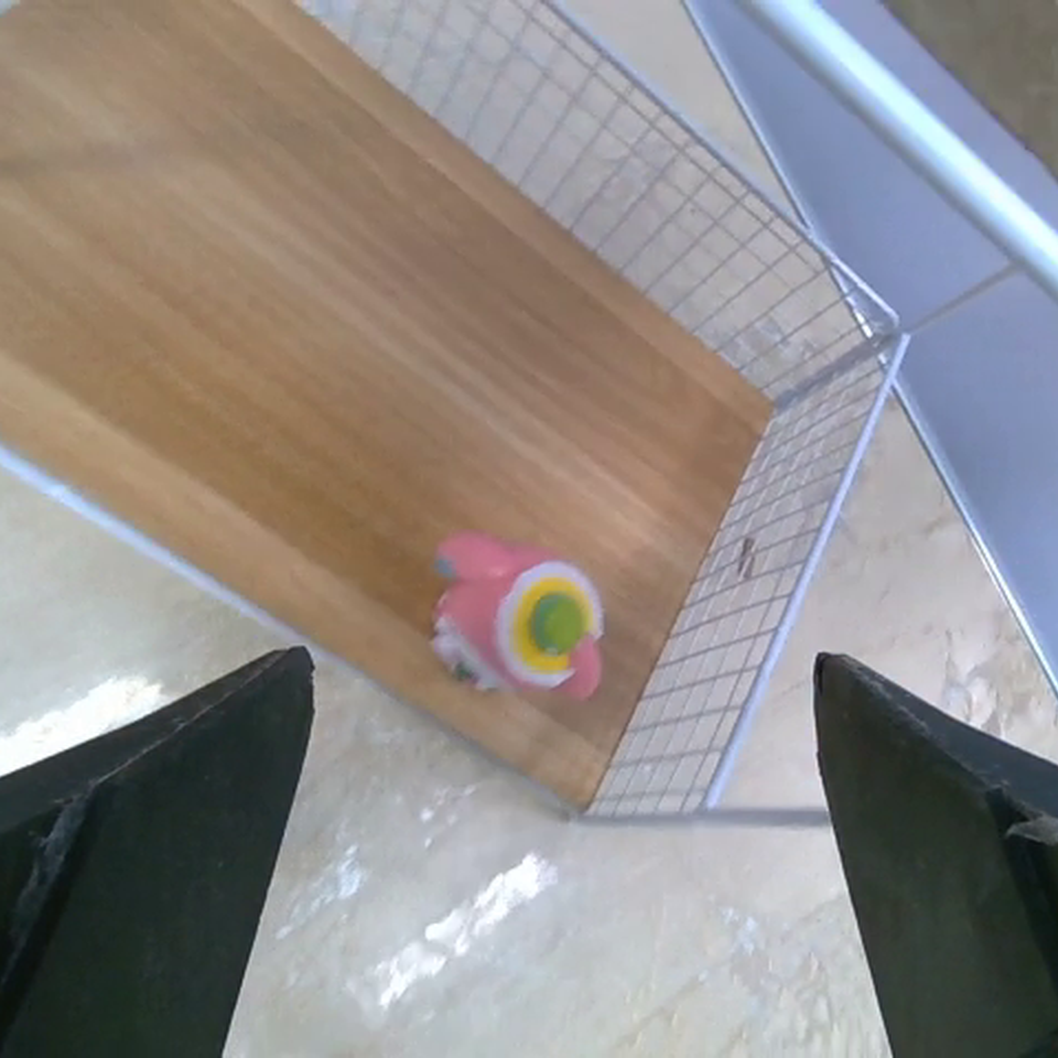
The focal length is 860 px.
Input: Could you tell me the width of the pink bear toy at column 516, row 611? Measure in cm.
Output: 5 cm.
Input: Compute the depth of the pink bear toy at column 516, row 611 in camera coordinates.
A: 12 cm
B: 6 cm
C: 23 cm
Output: C
